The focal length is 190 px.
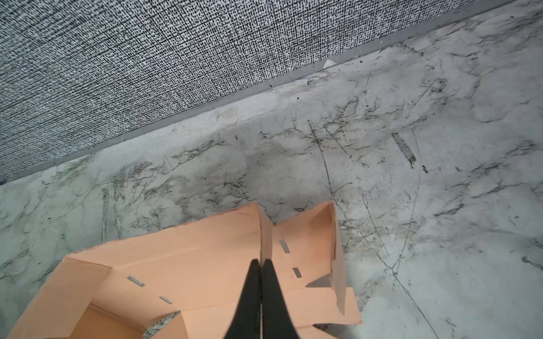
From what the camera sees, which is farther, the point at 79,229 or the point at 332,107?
the point at 79,229

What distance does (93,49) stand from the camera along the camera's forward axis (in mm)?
263

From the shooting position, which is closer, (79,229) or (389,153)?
(389,153)

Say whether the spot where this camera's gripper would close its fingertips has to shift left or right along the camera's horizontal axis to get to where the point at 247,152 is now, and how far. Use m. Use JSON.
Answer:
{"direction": "left", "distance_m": 0.027}

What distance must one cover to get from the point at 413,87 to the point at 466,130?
7.8cm

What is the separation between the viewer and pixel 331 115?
0.28 metres

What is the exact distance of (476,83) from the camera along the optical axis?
0.24 m

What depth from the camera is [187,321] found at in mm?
215

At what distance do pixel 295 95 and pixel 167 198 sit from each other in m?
0.26

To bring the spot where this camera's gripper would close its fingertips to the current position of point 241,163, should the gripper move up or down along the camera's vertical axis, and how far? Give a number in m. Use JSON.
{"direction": "up", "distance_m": 0.053}

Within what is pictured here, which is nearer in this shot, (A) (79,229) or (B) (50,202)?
(A) (79,229)

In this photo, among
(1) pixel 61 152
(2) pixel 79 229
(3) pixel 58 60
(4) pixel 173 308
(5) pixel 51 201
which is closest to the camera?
(4) pixel 173 308

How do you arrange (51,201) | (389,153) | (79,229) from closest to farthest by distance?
(389,153), (79,229), (51,201)

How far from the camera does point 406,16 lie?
27.2 centimetres

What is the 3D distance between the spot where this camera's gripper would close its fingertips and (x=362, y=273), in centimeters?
16.7

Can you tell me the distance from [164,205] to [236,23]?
0.28 m

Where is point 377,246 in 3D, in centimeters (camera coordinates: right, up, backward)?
(12.7, -8.6, -21.3)

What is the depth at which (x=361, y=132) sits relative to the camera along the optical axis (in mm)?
261

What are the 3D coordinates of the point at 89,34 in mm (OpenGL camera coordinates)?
(-229, 159, -248)

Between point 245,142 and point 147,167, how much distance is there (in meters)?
0.19

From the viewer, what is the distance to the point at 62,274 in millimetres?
147

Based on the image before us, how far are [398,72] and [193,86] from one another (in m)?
0.32

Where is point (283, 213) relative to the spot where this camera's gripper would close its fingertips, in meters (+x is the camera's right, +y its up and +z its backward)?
(0.025, -0.010, -0.158)

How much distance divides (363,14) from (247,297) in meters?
0.35

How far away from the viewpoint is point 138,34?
25.5 cm

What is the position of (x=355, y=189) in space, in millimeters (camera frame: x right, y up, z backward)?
(114, -29, -239)

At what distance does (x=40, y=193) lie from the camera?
0.40 m
